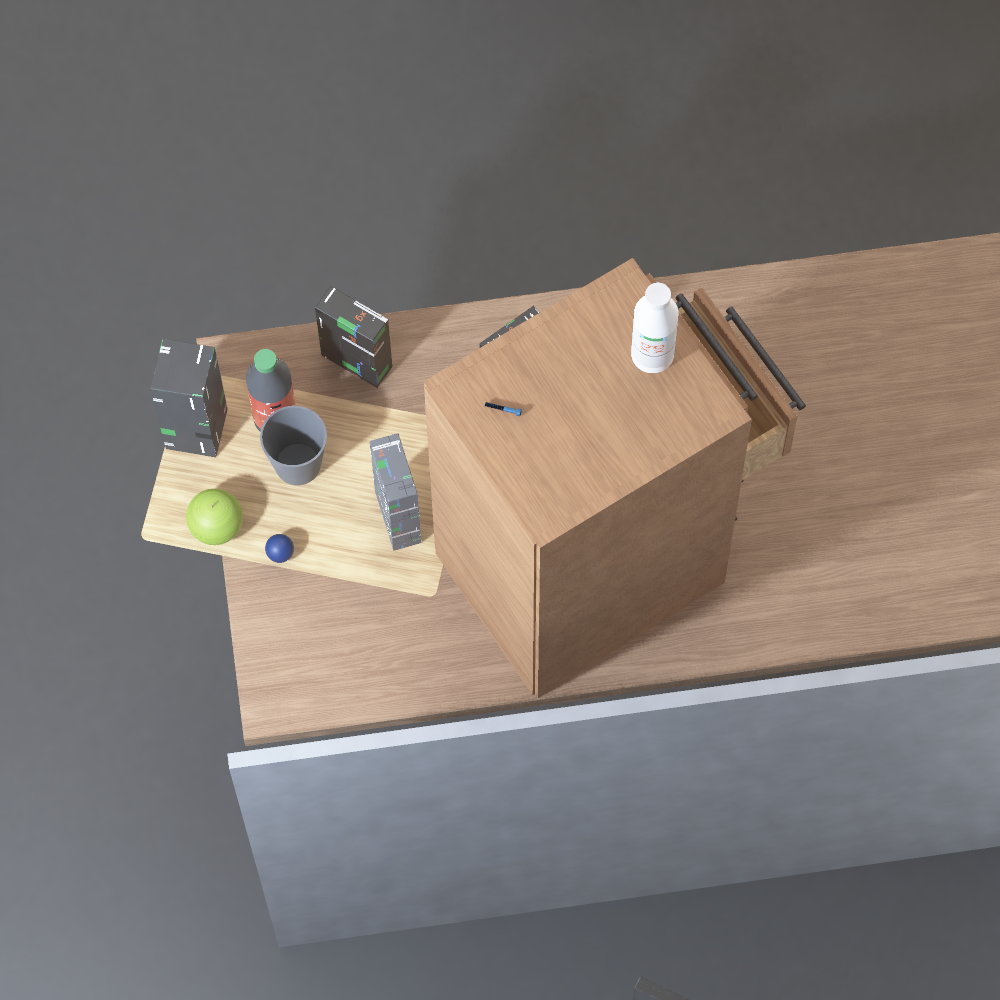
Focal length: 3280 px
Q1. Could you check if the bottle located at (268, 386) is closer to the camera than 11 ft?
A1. no

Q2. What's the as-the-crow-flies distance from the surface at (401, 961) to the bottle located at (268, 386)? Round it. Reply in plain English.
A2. Just about 3 ft.

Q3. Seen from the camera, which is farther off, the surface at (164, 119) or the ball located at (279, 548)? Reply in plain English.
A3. The surface at (164, 119) is further.

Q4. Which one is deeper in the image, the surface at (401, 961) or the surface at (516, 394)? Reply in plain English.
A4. It would be the surface at (401, 961).

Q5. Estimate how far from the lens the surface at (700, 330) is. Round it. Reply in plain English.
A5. Estimated at 13 ft.

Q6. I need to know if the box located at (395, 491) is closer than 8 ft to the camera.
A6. no

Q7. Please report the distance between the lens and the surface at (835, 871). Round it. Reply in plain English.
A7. Maybe 16 ft.

